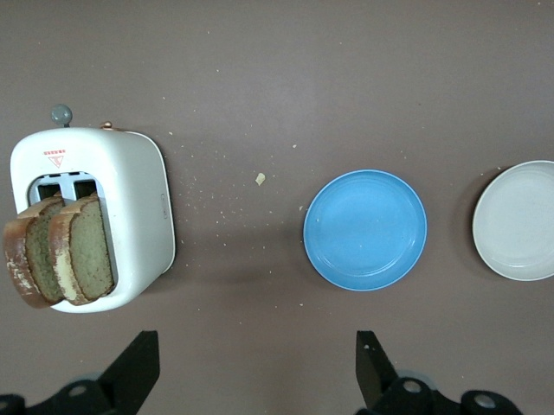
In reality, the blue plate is 198 millimetres wide.
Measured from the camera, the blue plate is 551 millimetres away.
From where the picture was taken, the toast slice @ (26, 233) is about 322 millimetres away.
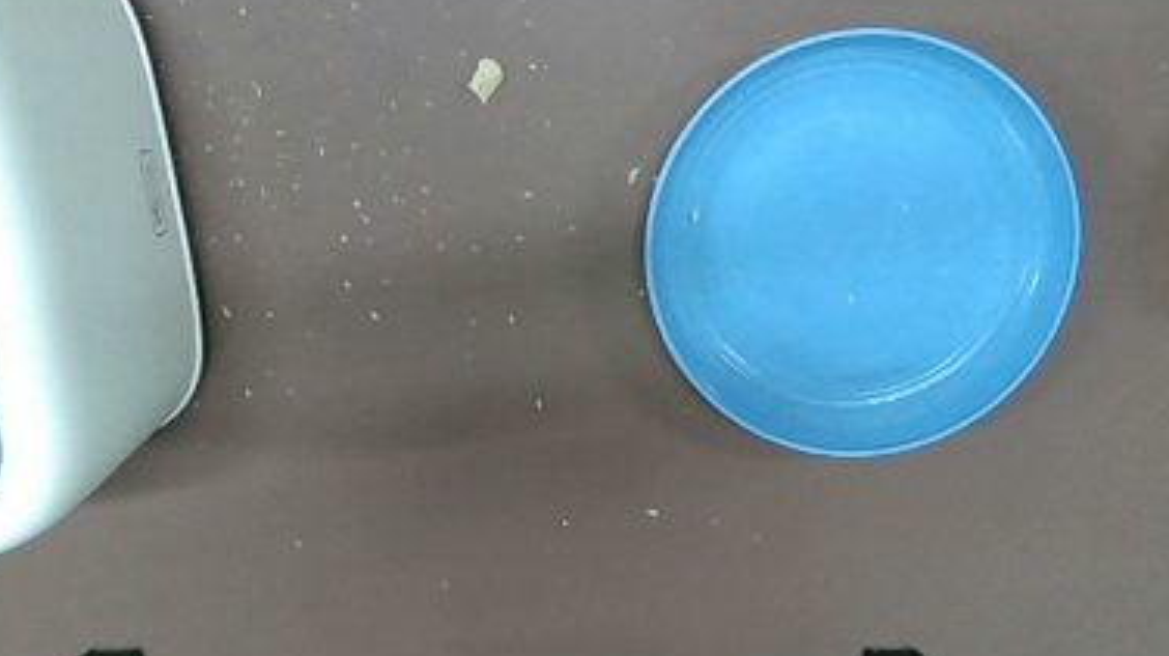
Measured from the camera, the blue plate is 564 millimetres away.
